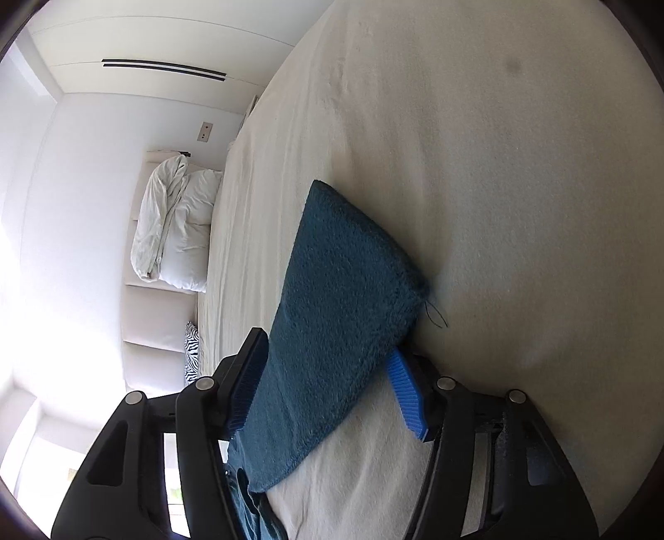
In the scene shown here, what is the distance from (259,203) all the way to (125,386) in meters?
2.370

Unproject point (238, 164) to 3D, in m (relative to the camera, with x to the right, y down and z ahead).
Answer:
(-0.241, -0.282, 0.630)

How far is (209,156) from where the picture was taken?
69.40 inches

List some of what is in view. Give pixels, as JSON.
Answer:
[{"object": "outstretched sleeve", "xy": [344, 291]}]

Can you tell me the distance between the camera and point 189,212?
106.6cm

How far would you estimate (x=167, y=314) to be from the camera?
5.356 ft

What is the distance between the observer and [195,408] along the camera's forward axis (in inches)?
2.37

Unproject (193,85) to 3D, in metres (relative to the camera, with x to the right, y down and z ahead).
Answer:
(-0.960, -1.315, 1.322)

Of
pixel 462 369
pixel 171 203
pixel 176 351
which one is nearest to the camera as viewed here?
pixel 462 369

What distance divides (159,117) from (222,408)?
92.16 inches

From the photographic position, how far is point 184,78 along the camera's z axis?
1.217 meters

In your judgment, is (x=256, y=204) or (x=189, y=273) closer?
(x=256, y=204)

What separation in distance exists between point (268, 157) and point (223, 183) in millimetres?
719

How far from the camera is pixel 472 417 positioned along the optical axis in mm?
56

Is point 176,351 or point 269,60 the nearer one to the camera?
point 269,60

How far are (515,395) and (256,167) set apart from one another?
456mm

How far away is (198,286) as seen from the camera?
3.780 ft

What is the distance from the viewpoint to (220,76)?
4.119ft
